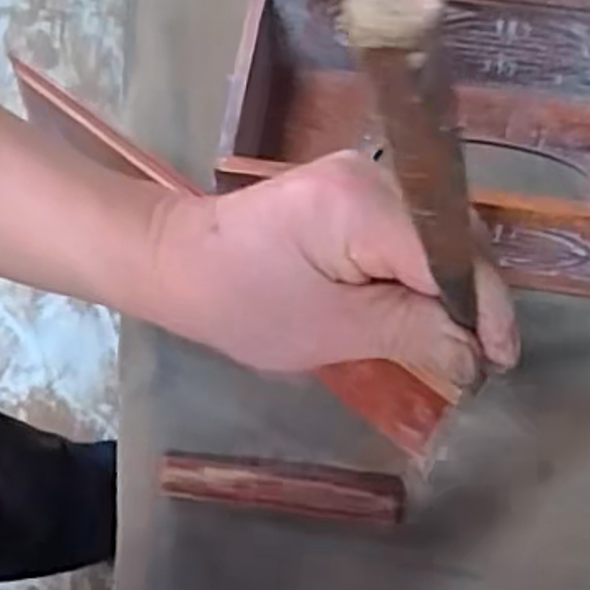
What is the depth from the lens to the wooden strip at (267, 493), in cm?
45.6
